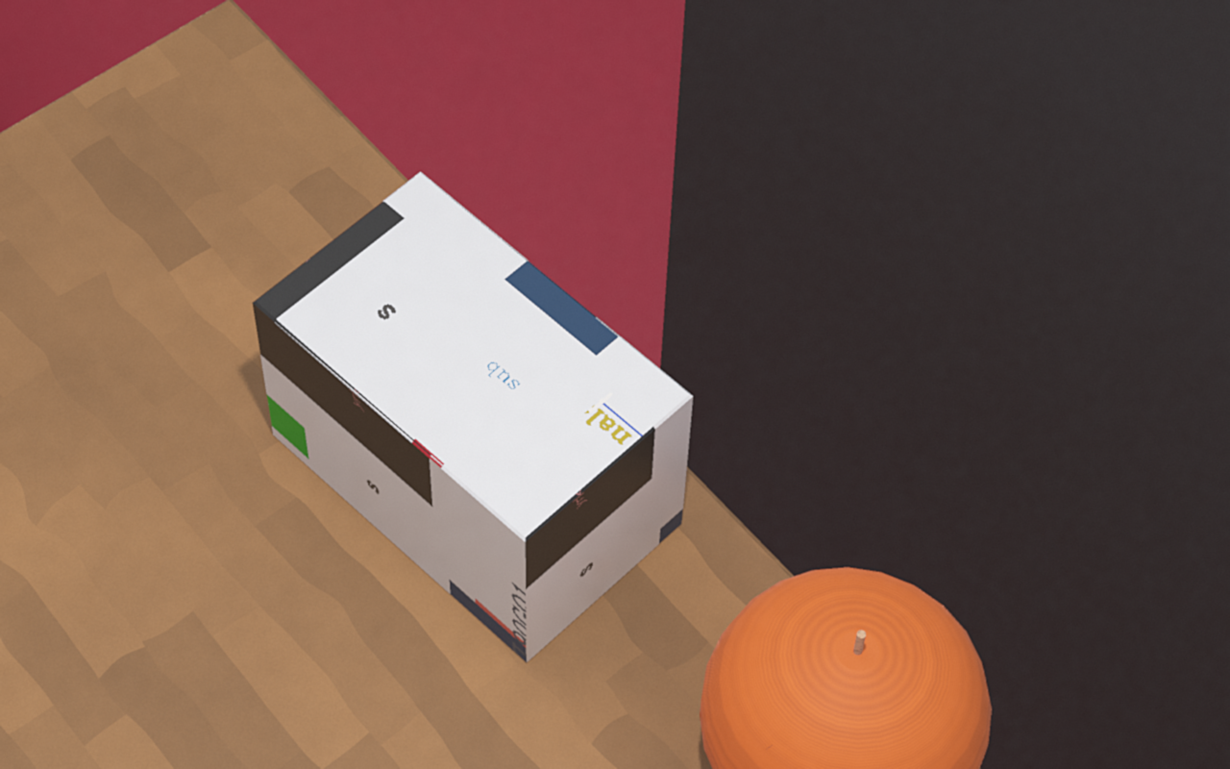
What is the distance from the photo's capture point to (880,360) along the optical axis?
125.9cm

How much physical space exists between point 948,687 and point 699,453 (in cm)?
74.1

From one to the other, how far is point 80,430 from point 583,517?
18.4 cm

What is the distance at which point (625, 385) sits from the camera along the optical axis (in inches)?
31.44

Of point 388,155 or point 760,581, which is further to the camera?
point 388,155

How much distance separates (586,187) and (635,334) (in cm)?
12.3

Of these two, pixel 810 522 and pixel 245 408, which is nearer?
pixel 245 408

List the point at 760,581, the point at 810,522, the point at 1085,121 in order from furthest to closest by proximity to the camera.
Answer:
the point at 810,522, the point at 1085,121, the point at 760,581

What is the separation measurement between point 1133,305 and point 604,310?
768mm

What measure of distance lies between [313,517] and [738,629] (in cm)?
15.8

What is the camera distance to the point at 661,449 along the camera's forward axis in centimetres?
80.6

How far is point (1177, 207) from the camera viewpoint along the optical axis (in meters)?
1.000

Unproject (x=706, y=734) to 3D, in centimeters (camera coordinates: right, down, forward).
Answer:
(2.6, 10.0, 77.5)

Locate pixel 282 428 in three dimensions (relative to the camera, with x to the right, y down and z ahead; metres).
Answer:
(-0.105, 0.014, 0.865)

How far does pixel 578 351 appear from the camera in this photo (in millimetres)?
805

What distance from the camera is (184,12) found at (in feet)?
6.327

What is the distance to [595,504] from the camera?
793 millimetres

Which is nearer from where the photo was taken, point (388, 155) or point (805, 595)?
point (805, 595)

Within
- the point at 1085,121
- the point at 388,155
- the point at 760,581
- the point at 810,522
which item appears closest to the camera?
the point at 760,581

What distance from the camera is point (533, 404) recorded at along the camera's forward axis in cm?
79.5

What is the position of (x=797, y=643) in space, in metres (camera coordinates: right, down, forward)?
(0.051, 0.072, 0.757)

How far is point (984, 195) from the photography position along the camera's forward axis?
43.50 inches

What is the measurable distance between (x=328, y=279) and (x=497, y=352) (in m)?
0.057
